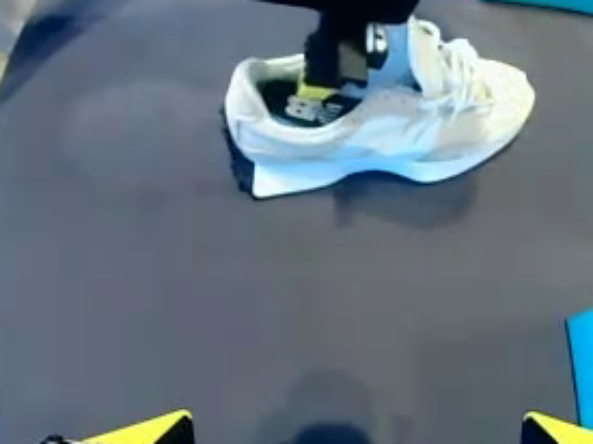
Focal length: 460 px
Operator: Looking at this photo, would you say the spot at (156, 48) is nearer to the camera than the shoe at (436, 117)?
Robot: no
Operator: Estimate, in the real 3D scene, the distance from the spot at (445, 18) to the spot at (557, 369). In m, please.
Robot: 0.412 m
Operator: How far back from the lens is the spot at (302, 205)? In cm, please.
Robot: 40.9 cm
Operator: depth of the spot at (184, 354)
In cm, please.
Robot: 36.8 cm
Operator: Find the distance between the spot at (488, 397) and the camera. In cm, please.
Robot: 33.3 cm
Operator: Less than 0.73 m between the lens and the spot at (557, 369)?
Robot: yes
